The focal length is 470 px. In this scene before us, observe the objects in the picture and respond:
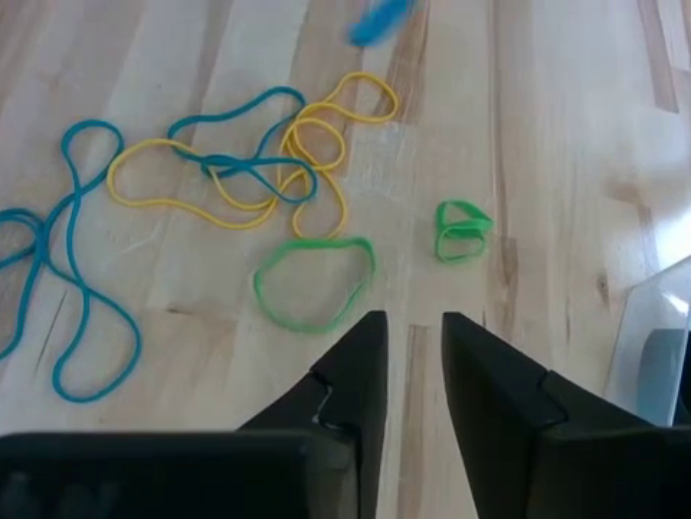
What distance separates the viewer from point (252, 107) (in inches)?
10.90

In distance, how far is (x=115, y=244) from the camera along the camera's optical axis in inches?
9.23

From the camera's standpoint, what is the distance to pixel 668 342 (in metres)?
0.238

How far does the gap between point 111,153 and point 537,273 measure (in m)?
0.248

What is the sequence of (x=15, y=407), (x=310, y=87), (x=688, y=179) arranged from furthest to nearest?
(x=688, y=179), (x=310, y=87), (x=15, y=407)

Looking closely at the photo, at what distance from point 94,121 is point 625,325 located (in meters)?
0.327

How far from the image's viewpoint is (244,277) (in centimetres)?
24.2

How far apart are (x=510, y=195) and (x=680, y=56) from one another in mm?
249

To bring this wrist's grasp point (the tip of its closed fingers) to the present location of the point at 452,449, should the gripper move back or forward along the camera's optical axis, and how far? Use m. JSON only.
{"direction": "forward", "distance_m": 0.125}

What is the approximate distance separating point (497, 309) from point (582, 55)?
9.26 inches

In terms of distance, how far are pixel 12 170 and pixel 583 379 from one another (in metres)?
0.320

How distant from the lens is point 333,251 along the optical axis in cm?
25.6

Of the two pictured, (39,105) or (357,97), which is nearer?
(39,105)

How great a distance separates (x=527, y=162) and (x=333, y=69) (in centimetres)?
14.2

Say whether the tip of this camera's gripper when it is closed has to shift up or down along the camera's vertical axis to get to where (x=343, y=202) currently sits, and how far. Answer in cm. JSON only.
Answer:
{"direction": "up", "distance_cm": 5.0}

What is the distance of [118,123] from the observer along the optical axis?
0.841 feet

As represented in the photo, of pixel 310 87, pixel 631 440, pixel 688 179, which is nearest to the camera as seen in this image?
pixel 631 440

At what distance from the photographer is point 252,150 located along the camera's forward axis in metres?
0.267

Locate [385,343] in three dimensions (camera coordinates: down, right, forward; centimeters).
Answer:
(1.6, 0.8, 8.9)

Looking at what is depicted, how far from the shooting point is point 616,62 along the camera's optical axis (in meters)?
0.364

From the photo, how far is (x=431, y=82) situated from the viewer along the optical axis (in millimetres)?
313

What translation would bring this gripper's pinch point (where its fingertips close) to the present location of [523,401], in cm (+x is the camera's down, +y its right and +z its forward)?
(0.3, 0.7, -4.2)

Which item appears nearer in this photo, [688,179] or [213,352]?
[213,352]

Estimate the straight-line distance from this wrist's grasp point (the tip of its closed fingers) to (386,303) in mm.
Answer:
144

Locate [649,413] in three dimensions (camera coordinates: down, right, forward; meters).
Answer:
(0.083, 0.164, 0.239)

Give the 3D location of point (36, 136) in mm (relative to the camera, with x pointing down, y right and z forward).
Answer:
(-62, -154, 245)
